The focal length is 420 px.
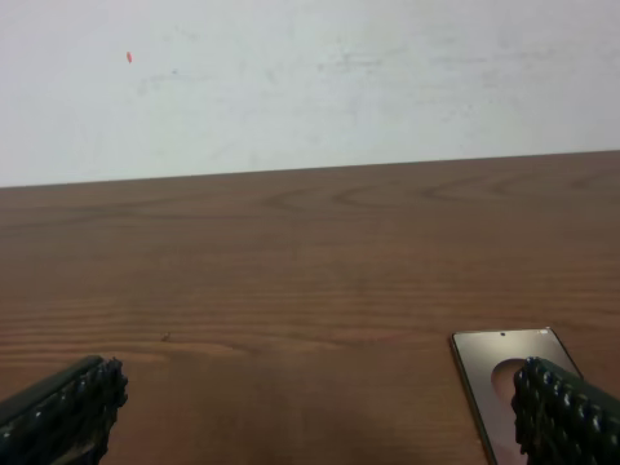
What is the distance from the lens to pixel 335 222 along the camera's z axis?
48.3 centimetres

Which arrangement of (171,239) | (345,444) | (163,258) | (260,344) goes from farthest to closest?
(171,239), (163,258), (260,344), (345,444)

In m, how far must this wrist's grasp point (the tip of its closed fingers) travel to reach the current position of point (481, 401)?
0.22

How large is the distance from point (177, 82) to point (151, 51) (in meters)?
0.05

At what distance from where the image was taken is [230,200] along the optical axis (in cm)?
54.7

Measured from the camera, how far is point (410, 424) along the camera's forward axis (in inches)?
10.38

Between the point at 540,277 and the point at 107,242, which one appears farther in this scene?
the point at 107,242

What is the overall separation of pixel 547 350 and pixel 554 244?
6.52 inches

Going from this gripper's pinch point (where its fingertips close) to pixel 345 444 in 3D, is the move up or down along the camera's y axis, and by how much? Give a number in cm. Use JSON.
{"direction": "down", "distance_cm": 9.6}

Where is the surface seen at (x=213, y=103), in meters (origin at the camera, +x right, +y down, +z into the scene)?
(-0.131, -0.175, 0.572)

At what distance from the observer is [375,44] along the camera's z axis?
53.8 centimetres

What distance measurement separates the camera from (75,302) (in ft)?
1.26

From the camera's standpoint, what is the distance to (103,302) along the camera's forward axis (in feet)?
1.26

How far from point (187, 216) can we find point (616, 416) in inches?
19.51

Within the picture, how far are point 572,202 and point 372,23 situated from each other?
32.8cm

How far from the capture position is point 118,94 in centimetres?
56.2

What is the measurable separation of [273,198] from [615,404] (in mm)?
493

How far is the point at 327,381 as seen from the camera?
11.64 inches

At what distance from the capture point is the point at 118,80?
0.55m

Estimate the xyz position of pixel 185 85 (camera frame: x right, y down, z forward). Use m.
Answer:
(-0.165, -0.195, 0.559)

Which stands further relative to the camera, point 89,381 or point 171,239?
point 171,239

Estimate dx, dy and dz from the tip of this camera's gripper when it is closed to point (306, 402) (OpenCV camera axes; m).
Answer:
(-0.003, 0.081, 0.187)

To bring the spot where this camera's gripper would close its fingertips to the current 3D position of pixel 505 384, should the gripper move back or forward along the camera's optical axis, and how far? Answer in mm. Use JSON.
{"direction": "forward", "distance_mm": 184}

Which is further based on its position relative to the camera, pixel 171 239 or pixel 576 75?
pixel 576 75

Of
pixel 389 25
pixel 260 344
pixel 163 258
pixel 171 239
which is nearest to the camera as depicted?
pixel 260 344

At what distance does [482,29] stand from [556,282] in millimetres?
345

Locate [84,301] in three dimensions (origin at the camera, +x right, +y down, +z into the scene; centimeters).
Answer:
(-20.7, 6.3, 38.7)
